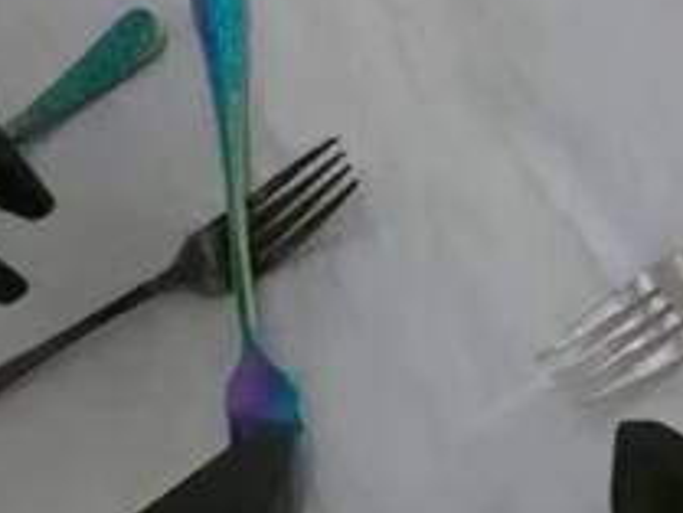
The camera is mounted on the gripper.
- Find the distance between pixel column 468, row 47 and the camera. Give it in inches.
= 13
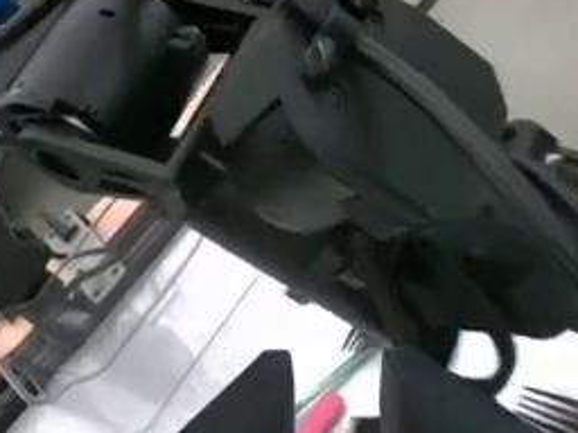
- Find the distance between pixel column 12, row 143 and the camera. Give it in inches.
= 11
